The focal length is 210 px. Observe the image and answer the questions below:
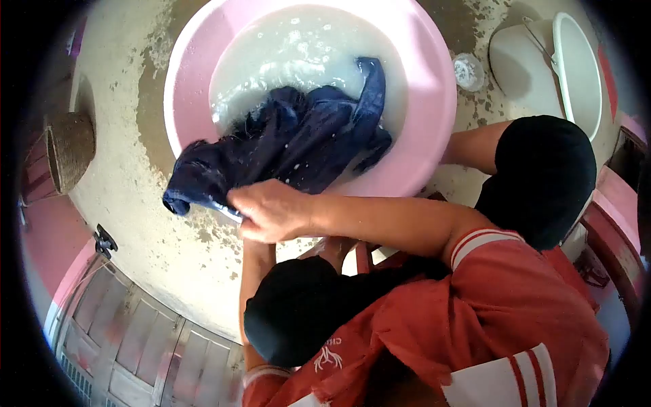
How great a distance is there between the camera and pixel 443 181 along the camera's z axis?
0.62 metres

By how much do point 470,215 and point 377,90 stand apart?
0.31 m

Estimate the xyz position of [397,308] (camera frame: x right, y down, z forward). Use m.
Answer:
(0.064, 0.105, 0.195)

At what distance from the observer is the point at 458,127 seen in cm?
51.5

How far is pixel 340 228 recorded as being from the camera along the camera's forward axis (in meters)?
0.27

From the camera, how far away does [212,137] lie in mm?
416

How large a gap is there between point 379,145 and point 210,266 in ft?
2.90

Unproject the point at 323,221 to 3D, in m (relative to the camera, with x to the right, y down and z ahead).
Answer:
(-0.018, 0.016, 0.269)

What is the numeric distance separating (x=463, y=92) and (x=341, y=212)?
20.95 inches

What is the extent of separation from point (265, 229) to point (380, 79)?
14.47 inches

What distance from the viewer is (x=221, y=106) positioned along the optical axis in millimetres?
400

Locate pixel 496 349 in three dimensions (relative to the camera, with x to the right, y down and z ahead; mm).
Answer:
(110, 97, 86)

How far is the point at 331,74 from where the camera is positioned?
38.7cm

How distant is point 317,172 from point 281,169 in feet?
0.25

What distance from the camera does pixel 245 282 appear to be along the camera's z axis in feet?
1.10

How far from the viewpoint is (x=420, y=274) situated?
0.33 meters

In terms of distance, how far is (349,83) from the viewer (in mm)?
401
